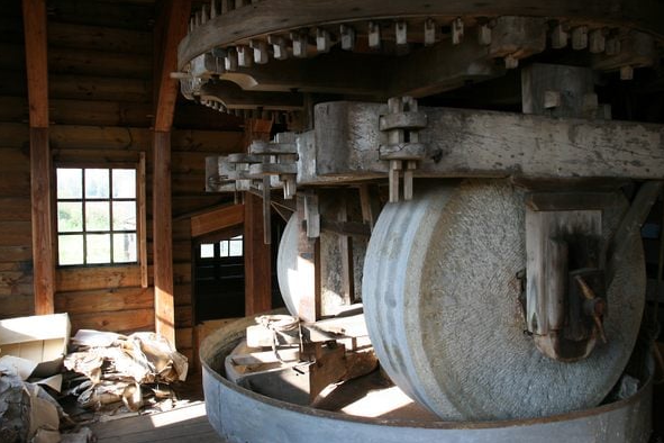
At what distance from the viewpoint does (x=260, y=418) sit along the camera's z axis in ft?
8.08

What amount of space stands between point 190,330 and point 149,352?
1.00 meters

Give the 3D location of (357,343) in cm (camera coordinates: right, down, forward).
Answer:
(15, 70, 360)

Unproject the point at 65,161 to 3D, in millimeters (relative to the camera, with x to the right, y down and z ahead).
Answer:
(-2997, -676, 7024)

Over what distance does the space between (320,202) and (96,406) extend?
375 centimetres

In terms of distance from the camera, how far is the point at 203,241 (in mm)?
7706

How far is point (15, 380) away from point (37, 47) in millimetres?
3088

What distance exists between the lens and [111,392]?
19.8 feet

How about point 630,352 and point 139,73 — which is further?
point 139,73

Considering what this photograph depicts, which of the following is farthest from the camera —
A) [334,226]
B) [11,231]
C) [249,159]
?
[11,231]

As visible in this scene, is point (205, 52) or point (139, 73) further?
point (139, 73)

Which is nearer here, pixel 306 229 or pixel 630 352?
pixel 630 352

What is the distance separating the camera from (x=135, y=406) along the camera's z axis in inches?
239

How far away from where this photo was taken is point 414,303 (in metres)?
2.24

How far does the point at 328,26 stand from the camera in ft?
7.22

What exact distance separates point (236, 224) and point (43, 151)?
2.26 m

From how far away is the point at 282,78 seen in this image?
9.42 feet

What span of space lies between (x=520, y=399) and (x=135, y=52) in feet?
20.1

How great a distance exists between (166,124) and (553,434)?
223 inches

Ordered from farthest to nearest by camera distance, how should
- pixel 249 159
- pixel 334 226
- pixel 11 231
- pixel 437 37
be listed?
pixel 11 231, pixel 334 226, pixel 249 159, pixel 437 37

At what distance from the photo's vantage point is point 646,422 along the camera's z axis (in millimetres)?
2514

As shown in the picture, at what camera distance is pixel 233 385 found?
264 cm

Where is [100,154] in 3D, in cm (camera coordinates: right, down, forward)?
(-265, -76, 713)
